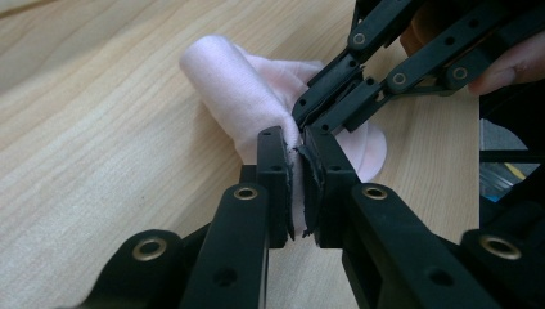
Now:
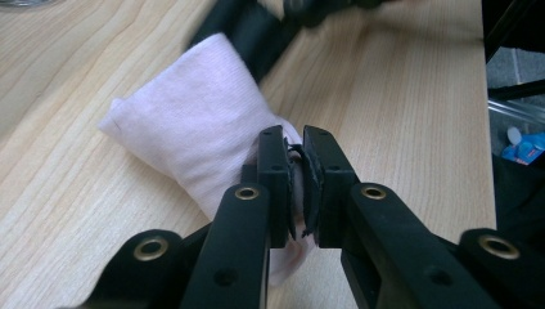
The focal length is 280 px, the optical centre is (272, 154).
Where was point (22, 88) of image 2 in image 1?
[112, 14]
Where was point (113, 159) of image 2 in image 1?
[189, 88]
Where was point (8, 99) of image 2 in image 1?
[100, 19]
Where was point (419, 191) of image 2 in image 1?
[428, 174]
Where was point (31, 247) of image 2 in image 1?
[117, 137]
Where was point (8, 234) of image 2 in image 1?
[98, 122]
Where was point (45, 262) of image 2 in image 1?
[129, 150]
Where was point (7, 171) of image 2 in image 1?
[97, 74]
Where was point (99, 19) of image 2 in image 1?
out of view
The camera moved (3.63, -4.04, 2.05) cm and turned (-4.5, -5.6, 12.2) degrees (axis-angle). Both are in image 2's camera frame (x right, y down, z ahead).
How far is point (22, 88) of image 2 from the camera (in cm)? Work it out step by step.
Match in image 1: (112, 14)
Lens distortion: small
Without the rotation = (112, 14) rotated by (4.5, 5.6, -12.2) degrees = (114, 28)
Shift in x = 114 − 22 = 92 px
Pixels from centre = 114 − 272 = -158 px
Depth = (focal length × move right − pixels from centre × move ahead) ÷ shift = (280 × 3.63 − (-158) × 2.05) ÷ 92 = (1016.4 − (-323.9)) ÷ 92 = 1340.3 ÷ 92 = 14.6 cm
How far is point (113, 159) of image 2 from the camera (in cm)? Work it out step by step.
Match in image 1: (189, 88)
Lens distortion: small
Without the rotation = (189, 88) rotated by (4.5, 5.6, -12.2) degrees = (202, 83)
Shift in x = 202 − 113 = 89 px
Pixels from centre = 202 − 272 = -70 px
Depth = (focal length × move right − pixels from centre × move ahead) ÷ shift = (280 × 3.63 − (-70) × 2.05) ÷ 89 = (1016.4 − (-143.5)) ÷ 89 = 1159.9 ÷ 89 = 13.0 cm
